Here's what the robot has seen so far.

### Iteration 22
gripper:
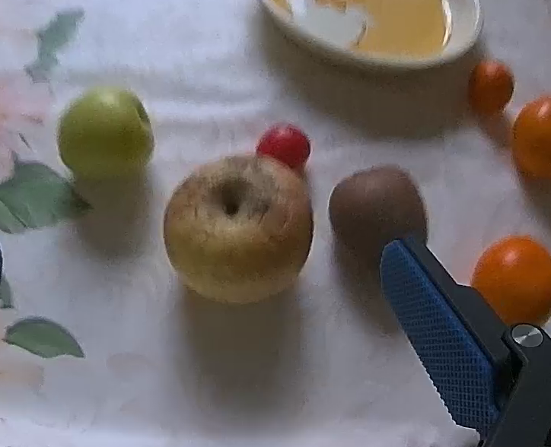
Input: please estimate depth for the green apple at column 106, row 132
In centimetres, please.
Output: Roughly 22.7 centimetres

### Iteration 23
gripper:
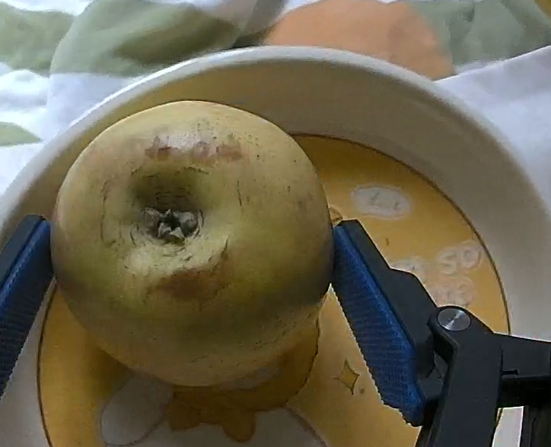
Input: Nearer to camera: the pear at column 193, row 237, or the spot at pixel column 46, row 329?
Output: The pear at column 193, row 237
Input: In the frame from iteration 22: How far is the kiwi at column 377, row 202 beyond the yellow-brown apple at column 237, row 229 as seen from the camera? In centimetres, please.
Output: Roughly 3.9 centimetres
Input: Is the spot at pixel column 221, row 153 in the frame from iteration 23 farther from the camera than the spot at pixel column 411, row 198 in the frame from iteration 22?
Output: Nope

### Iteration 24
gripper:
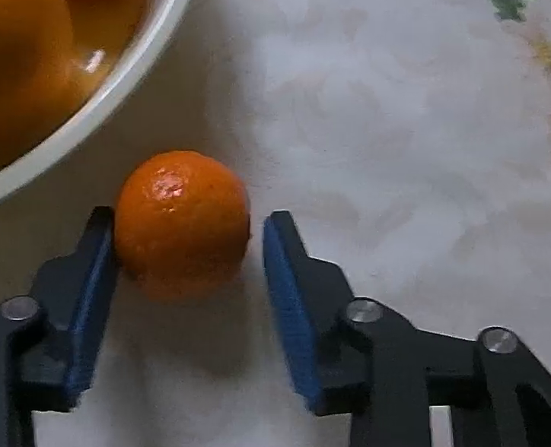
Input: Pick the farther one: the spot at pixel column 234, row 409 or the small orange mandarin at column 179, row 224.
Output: The spot at pixel column 234, row 409
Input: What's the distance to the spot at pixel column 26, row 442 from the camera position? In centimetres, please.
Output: Roughly 6.0 centimetres

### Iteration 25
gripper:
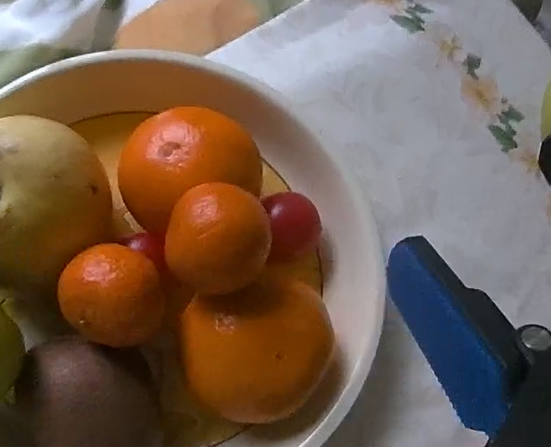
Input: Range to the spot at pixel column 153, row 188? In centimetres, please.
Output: Roughly 17.1 centimetres
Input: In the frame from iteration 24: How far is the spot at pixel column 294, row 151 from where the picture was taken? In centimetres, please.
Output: Roughly 14.3 centimetres
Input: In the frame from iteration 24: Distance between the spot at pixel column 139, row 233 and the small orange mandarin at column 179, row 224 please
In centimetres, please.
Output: Roughly 0.9 centimetres
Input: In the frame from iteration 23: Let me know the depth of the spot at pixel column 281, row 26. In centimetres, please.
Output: Roughly 38.0 centimetres
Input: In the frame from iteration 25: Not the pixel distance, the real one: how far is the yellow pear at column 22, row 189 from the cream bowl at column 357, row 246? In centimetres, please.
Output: Roughly 13.4 centimetres
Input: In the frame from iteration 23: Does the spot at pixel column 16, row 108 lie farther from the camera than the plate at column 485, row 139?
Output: Yep
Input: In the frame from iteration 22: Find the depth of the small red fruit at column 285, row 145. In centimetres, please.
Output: Roughly 26.5 centimetres
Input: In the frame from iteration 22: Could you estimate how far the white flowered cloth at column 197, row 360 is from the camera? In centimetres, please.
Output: Roughly 23.5 centimetres
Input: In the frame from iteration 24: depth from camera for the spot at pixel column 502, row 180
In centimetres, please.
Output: Roughly 15.4 centimetres
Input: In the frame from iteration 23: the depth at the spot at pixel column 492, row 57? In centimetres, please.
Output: Roughly 38.3 centimetres
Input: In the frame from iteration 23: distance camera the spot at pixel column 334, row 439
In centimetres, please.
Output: Roughly 14.5 centimetres
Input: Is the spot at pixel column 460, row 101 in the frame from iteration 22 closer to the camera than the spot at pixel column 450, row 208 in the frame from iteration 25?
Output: Nope
